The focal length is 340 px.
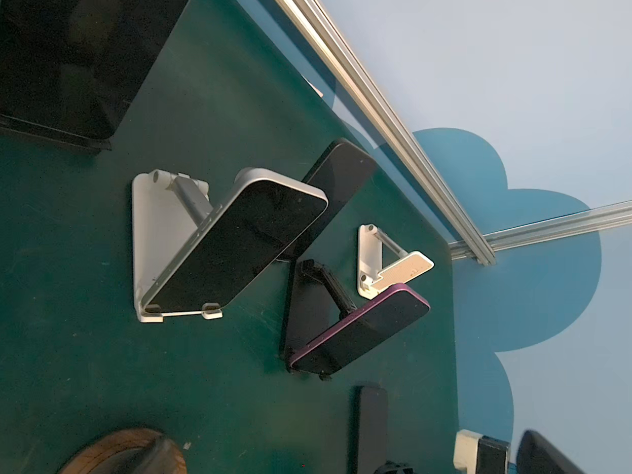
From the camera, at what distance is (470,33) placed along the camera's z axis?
0.43m

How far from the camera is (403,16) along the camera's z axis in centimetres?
42.8

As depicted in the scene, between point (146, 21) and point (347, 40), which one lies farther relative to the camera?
point (347, 40)

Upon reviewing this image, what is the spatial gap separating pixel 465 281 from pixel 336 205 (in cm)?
60.3

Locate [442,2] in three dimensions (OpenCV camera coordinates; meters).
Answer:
(0.155, -0.263, 0.409)

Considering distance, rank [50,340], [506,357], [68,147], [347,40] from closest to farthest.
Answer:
[50,340]
[68,147]
[347,40]
[506,357]

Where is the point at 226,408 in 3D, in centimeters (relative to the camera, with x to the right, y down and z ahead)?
(-7.8, 14.3, 30.7)

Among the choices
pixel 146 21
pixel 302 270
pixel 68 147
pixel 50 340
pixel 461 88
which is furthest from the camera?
pixel 461 88

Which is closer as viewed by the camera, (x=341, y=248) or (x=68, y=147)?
(x=68, y=147)

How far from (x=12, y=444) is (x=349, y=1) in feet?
1.60

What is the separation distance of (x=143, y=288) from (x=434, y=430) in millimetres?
549

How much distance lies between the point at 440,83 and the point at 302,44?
206 mm

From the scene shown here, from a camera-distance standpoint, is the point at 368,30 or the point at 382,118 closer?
the point at 368,30

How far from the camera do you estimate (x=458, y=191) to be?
694mm

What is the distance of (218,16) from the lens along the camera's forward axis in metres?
0.40

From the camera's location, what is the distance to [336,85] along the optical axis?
510 millimetres

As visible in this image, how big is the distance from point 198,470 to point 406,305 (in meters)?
0.22

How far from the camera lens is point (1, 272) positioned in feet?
0.73

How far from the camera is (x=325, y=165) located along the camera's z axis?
31.0cm

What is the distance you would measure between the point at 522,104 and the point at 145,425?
59.9 cm

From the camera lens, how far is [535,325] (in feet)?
2.27

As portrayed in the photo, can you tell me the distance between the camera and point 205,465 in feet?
0.93

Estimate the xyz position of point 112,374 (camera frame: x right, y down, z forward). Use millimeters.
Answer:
(-142, 91, 252)
